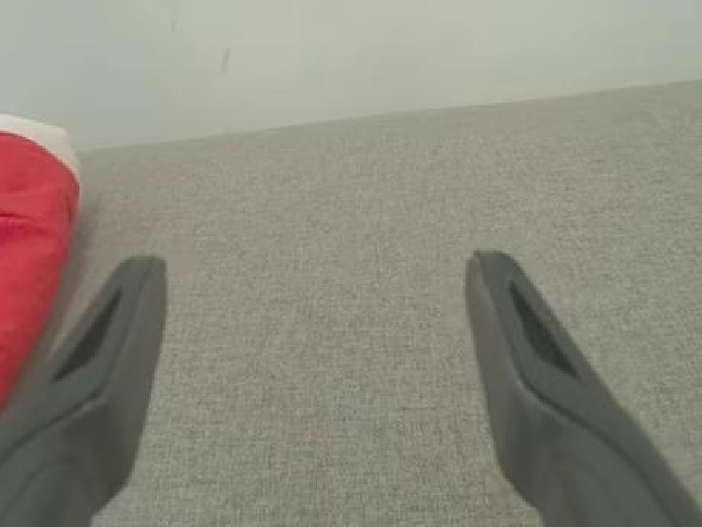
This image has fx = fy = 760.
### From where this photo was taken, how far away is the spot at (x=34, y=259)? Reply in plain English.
The range from the camera to the spot at (x=34, y=259) is 285 millimeters.

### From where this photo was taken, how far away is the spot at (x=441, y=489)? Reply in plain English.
The range from the camera to the spot at (x=441, y=489) is 210 millimeters.

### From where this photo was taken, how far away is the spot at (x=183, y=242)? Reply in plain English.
The range from the camera to the spot at (x=183, y=242) is 332 millimeters.

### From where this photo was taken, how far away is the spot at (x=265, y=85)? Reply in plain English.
The range from the camera to the spot at (x=265, y=85) is 601 millimeters.

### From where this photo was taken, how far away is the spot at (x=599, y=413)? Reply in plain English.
The range from the camera to the spot at (x=599, y=413) is 81 millimeters.

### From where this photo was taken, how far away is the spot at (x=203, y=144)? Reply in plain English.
The range from the camera to the spot at (x=203, y=144) is 450 millimeters.

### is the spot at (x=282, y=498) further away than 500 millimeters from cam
Nope.

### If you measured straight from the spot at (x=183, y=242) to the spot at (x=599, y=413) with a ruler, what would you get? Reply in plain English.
The spot at (x=183, y=242) and the spot at (x=599, y=413) are 271 millimeters apart.

